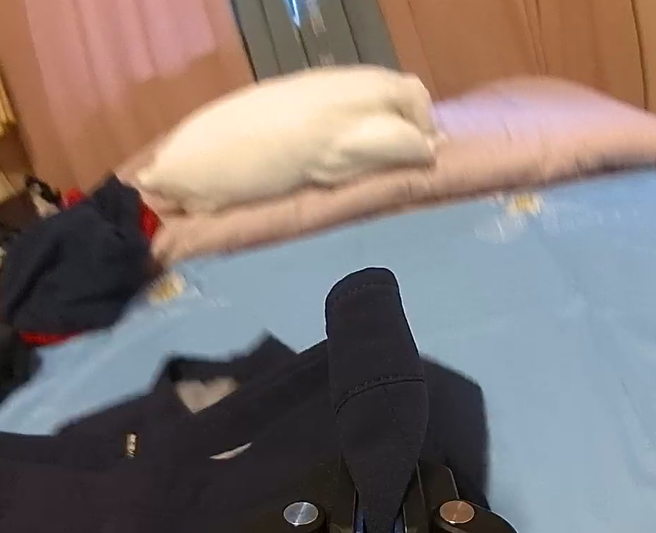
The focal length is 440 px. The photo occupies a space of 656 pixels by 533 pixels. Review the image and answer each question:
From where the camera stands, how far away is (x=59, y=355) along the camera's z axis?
66.1 centimetres

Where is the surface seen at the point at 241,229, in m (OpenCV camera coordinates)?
(-0.152, -0.066, 0.758)

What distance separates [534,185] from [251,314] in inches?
19.15

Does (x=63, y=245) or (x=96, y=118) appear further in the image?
(x=96, y=118)

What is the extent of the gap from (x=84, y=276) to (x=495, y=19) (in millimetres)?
1300

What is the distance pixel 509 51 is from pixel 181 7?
3.497ft

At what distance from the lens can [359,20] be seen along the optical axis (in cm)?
119.5

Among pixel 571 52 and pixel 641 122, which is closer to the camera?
pixel 641 122

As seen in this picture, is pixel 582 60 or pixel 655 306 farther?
pixel 582 60

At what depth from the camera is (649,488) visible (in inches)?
7.78

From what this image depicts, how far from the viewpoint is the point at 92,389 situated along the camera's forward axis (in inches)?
20.92

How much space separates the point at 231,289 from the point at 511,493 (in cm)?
50.1

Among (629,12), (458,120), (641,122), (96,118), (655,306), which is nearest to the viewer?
(655,306)

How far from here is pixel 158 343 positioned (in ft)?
1.906

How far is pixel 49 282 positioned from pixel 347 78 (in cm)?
64.4

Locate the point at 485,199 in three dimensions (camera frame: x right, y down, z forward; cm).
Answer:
(24.6, -11.0, 65.9)

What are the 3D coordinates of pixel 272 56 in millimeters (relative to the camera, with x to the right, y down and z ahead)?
(-190, -668, 1275)

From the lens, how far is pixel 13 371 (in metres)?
0.592

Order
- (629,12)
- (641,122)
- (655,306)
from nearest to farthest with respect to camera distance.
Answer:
(655,306)
(641,122)
(629,12)

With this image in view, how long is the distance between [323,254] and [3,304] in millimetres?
649

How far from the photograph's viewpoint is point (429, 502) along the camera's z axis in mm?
80

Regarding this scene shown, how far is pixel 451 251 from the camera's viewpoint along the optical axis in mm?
549

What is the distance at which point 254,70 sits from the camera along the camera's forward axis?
130.0 centimetres
